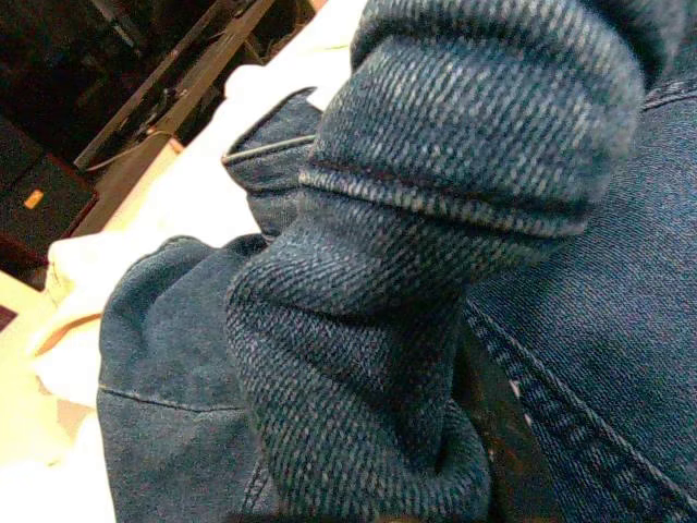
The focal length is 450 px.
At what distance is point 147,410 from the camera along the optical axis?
12.1cm

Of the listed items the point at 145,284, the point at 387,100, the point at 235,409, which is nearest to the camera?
the point at 387,100

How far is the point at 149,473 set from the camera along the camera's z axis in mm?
113

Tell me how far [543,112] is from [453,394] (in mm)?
45

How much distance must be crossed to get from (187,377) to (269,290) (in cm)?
7.9

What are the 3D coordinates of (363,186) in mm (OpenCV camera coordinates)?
(1, -10, 56)

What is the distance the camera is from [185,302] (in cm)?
14.7

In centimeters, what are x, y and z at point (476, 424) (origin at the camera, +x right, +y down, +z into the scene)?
(1.9, 2.5, 6.7)

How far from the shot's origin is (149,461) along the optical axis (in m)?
0.114

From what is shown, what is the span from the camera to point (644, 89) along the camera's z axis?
2.21 inches

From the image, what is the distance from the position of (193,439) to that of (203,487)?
0.038 ft

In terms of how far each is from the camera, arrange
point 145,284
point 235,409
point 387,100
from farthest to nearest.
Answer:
point 145,284 > point 235,409 > point 387,100

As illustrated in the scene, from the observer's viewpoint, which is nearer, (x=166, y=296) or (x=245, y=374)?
(x=245, y=374)

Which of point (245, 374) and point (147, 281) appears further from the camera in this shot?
point (147, 281)

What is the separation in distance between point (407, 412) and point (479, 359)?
0.022m

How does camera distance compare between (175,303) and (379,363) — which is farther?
(175,303)

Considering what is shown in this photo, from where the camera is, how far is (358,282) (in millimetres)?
56

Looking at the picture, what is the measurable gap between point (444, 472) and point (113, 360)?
0.114 m

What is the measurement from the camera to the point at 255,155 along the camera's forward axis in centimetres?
12.3

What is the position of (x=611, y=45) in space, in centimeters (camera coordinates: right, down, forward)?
(3.1, -2.6, 5.2)

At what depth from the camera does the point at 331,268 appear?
5.7 cm

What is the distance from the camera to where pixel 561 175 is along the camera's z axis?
0.052 meters
